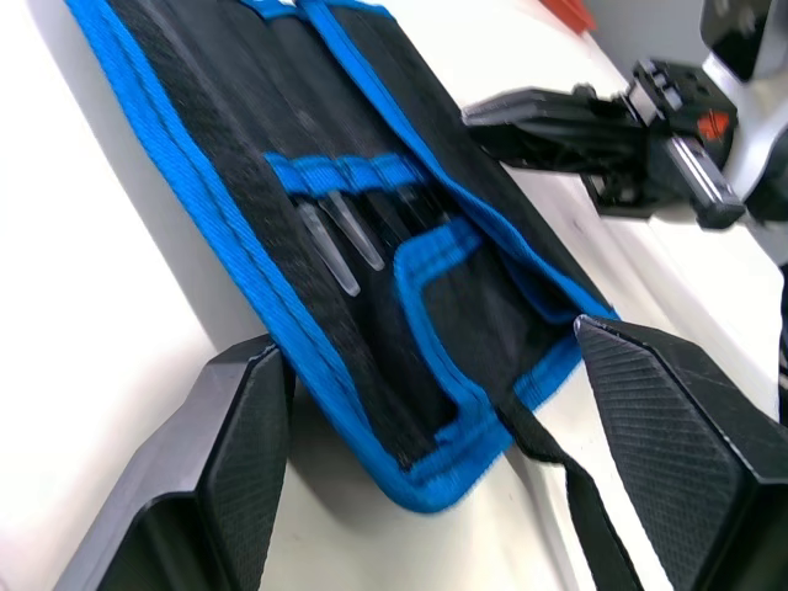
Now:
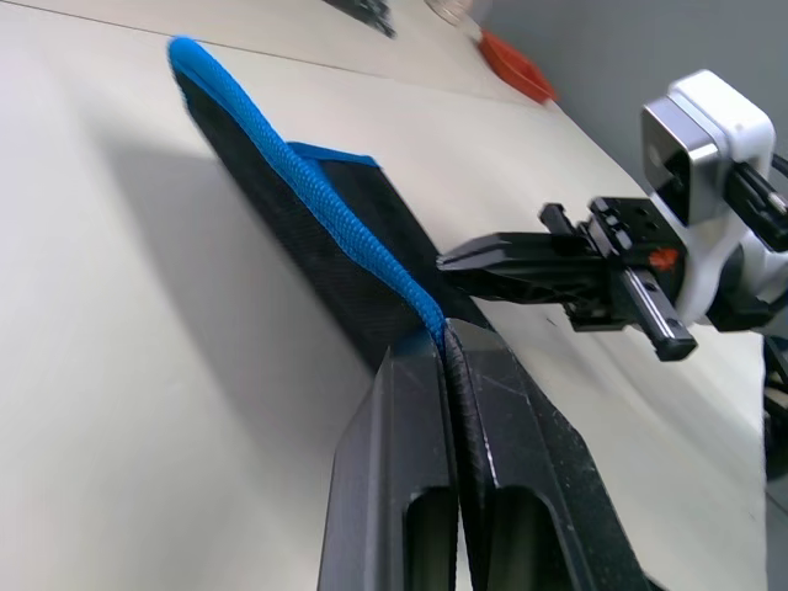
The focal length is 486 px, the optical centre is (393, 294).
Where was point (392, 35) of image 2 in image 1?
out of view
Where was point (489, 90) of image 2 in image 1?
[526, 4]
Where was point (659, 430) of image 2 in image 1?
hidden
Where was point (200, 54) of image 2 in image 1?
out of view
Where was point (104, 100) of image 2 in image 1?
out of view
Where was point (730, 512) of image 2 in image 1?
hidden
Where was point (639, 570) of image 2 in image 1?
on the gripper
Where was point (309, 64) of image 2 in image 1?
out of view
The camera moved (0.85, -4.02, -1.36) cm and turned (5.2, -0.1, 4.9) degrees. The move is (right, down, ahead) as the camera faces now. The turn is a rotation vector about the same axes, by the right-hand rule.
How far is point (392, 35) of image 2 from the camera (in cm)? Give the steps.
Match in image 1: out of view, so can't triangulate
Depth by eye ≈ 45.2 cm
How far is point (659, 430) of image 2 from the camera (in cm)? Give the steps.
Match in image 1: hidden, so can't triangulate
Depth by eye ≈ 29.2 cm
